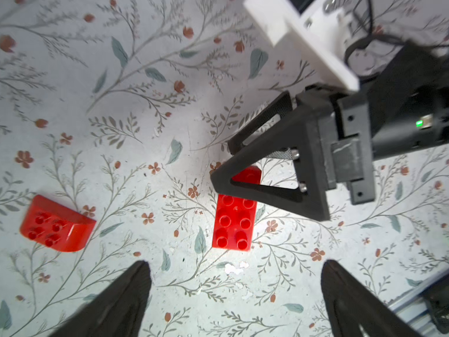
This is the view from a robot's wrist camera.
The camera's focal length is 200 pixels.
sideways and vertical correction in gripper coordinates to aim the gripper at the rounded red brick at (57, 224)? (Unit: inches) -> left: 6.9 inches, down: 1.9 inches
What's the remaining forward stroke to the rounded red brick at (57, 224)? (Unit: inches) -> 3.1 inches
